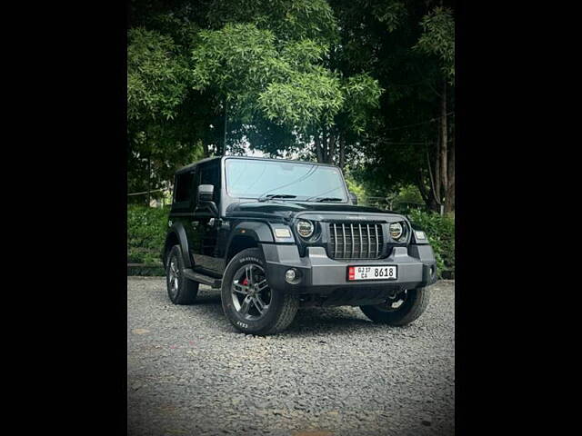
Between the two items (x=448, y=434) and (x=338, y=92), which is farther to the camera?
(x=338, y=92)

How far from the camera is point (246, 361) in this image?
157 inches

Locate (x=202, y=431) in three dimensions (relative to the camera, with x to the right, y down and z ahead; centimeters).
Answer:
(-46, 112, 265)

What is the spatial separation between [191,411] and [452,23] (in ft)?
20.8

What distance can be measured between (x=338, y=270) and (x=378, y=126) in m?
8.02

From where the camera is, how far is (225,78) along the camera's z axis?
7.45 metres

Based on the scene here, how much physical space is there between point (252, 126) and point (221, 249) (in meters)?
4.47

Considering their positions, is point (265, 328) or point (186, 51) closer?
point (265, 328)

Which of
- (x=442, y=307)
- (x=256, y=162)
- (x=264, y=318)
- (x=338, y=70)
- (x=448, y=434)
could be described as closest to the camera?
(x=448, y=434)

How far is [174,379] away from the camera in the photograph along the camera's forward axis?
356cm

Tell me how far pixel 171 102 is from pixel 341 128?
3407 mm

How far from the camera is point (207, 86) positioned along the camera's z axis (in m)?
8.22

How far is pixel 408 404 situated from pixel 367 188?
14337 millimetres

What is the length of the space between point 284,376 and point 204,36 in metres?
5.15

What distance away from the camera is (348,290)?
460 cm

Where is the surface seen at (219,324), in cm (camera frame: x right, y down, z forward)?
(-78, 117, 554)

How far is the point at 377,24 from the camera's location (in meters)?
7.54

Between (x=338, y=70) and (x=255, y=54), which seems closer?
(x=255, y=54)

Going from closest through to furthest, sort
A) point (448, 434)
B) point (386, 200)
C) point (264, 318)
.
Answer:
1. point (448, 434)
2. point (264, 318)
3. point (386, 200)

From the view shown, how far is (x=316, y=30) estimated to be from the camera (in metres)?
7.46

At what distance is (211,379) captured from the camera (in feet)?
11.7

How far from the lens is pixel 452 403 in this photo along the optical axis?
3166mm

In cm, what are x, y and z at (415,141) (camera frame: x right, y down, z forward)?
(328, -203, 1340)
